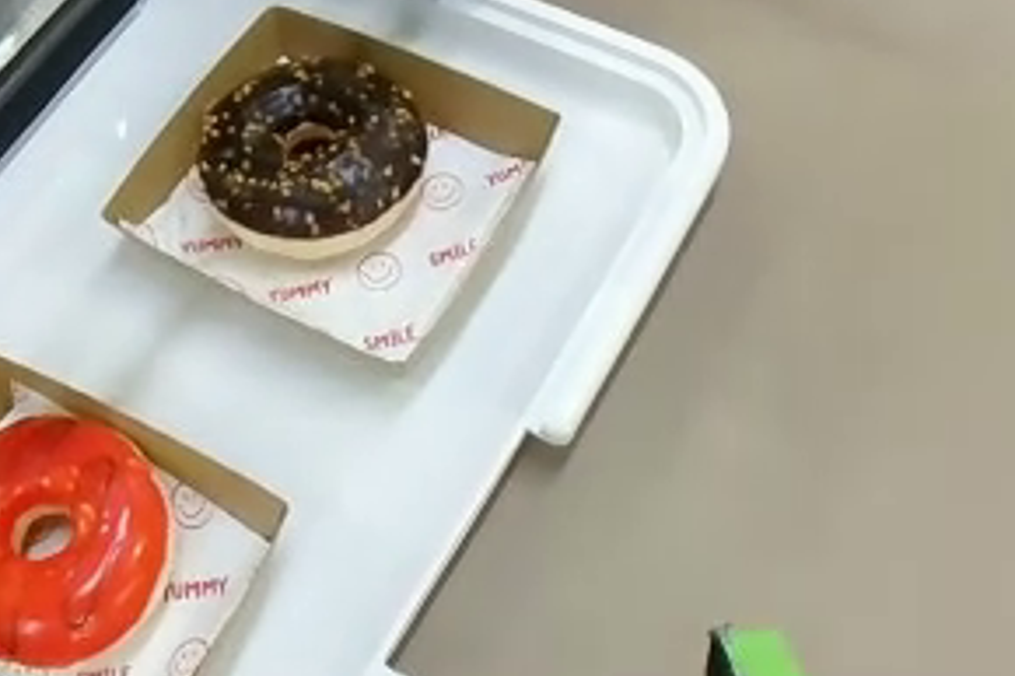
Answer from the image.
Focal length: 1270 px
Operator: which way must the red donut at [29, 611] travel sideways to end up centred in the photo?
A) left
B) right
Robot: B)
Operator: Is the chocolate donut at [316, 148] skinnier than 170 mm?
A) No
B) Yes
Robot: B)
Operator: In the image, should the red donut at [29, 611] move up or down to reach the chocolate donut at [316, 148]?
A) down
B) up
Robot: B)
